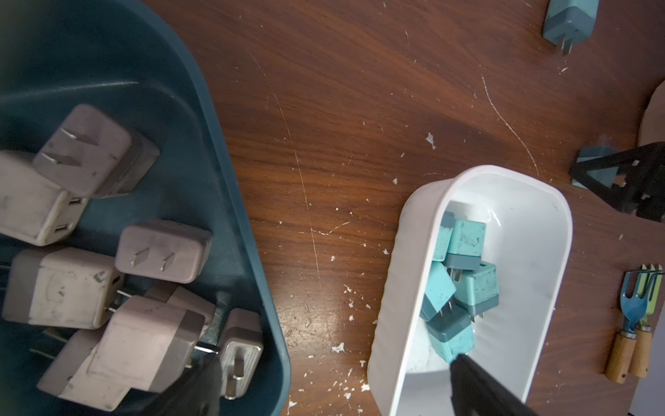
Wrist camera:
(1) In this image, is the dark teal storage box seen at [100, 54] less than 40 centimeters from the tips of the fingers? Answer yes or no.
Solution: Yes
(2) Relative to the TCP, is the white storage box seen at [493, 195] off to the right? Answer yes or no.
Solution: Yes
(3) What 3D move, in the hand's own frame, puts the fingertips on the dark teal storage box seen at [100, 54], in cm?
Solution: 13.3 centimeters left, then 10.5 centimeters up, then 9.6 centimeters forward
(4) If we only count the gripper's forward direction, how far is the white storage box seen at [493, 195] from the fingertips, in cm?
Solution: 16.4 centimeters
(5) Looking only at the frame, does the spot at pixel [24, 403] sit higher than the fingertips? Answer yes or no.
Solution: No
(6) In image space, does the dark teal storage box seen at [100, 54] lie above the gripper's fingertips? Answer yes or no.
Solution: Yes
